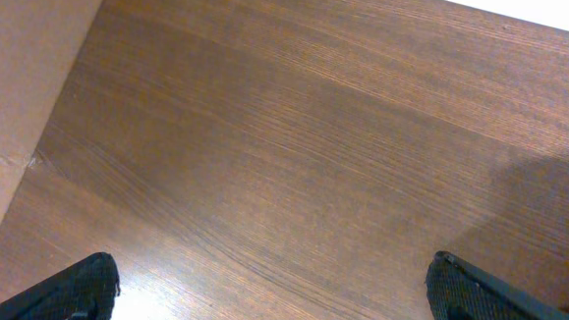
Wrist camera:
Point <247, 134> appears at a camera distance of 0.433 m.
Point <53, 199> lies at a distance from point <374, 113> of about 0.490 m.
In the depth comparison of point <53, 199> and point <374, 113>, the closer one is point <374, 113>.
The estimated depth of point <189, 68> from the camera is 0.462 m.
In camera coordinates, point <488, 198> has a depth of 0.372 m.
